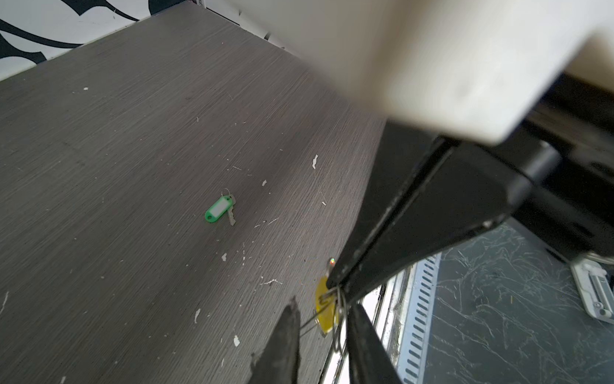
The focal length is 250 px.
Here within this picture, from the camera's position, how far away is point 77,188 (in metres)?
0.40

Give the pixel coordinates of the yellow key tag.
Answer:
[325,317]

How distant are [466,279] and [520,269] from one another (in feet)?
0.41

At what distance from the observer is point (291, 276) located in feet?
1.26

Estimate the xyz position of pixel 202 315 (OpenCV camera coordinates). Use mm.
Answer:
(-136, 151, 342)

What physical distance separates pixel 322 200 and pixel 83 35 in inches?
25.33

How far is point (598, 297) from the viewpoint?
42.9 cm

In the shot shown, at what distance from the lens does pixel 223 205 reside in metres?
0.42

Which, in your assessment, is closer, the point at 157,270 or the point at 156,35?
the point at 157,270

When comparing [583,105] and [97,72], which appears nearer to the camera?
[583,105]

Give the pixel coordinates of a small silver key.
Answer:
(231, 217)

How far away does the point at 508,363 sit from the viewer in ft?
1.20

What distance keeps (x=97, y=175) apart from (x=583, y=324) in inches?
33.38

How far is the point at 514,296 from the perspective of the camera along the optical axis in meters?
0.42

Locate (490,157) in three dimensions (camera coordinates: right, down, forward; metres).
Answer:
(0.050, -0.009, 0.064)

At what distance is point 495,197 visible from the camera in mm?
64

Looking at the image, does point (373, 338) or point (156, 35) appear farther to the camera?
point (156, 35)

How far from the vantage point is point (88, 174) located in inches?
16.22

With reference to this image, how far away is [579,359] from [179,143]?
75.6 cm
